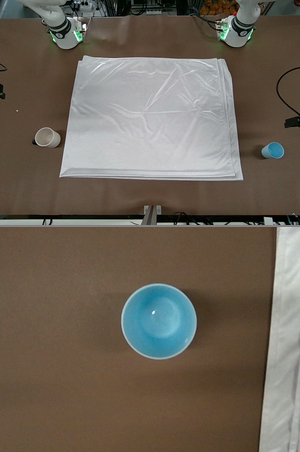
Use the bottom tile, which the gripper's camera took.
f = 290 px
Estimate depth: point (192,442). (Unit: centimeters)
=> 39.6
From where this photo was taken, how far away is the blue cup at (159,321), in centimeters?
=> 37.0
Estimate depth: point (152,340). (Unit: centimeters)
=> 36.1
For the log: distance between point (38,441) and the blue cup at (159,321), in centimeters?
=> 24.4
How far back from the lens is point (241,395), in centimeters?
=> 38.2
